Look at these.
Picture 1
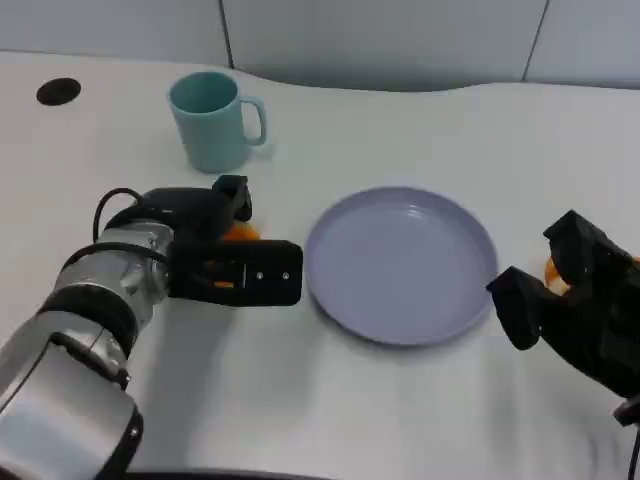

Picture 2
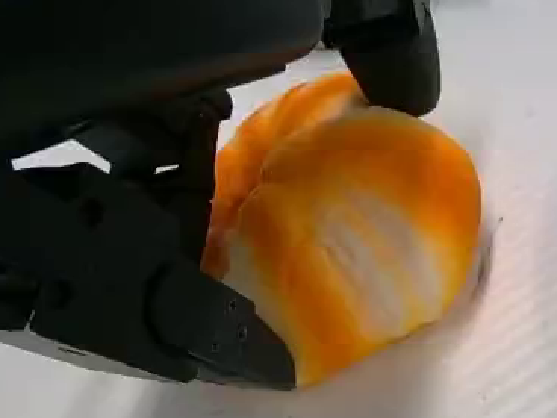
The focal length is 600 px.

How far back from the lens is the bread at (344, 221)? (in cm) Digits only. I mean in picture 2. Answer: 13.7
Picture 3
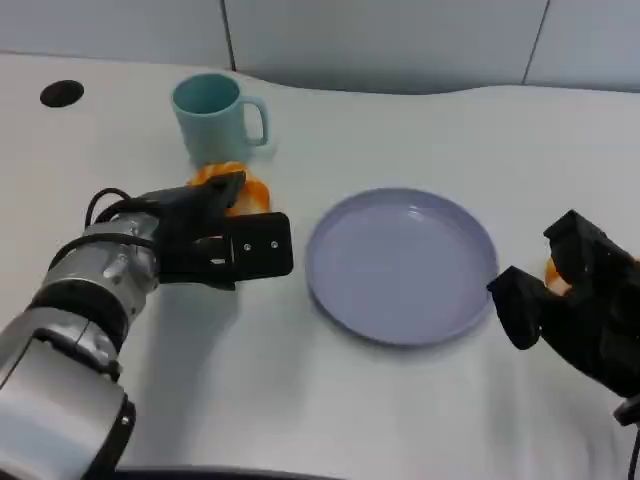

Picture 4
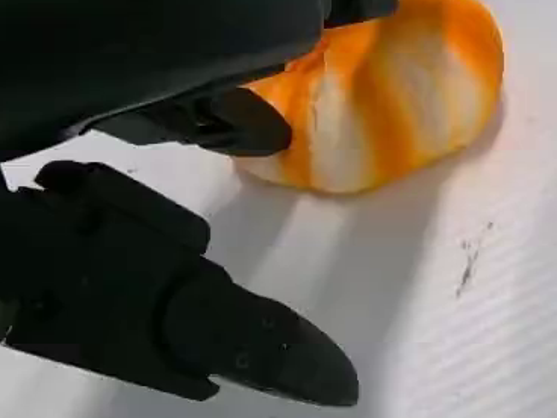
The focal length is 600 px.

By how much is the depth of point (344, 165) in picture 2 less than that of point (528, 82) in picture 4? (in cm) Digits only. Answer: 9.3
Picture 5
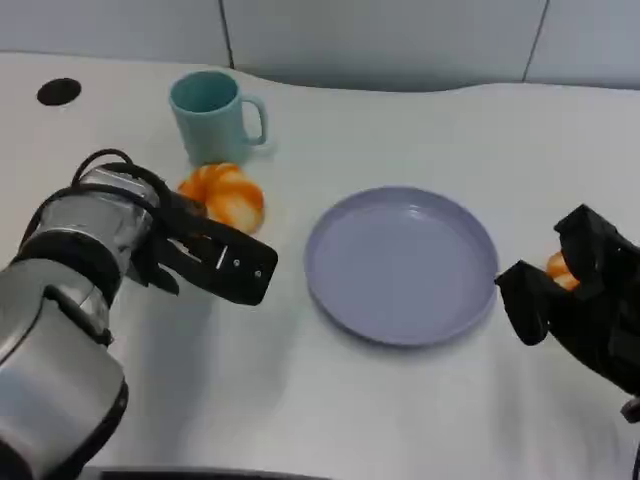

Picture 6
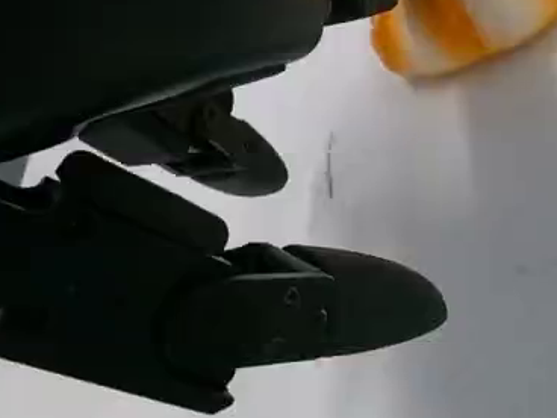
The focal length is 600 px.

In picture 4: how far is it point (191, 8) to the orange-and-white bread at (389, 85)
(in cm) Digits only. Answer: 12.2
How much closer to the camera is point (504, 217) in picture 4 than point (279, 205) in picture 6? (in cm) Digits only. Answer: 5.3
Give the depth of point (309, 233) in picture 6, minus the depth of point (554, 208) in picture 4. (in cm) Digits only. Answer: 3.4
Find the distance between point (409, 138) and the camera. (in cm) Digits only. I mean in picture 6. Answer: 20.1
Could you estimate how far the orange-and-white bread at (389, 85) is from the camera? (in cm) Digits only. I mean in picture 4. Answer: 18.4
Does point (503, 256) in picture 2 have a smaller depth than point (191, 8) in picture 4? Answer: no
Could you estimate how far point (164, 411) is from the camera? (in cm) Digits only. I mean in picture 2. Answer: 17.3
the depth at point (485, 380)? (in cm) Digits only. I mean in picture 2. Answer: 14.5
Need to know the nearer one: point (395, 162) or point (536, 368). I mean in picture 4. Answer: point (536, 368)
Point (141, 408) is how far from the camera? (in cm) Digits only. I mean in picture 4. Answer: 17.8
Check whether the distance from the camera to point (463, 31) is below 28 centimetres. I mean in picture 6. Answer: yes
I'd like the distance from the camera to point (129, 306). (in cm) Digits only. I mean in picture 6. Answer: 9.1
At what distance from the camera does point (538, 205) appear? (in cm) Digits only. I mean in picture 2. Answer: 17.8
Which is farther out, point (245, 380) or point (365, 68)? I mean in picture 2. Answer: point (365, 68)
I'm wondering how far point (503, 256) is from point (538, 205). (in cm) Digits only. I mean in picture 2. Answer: 2.3
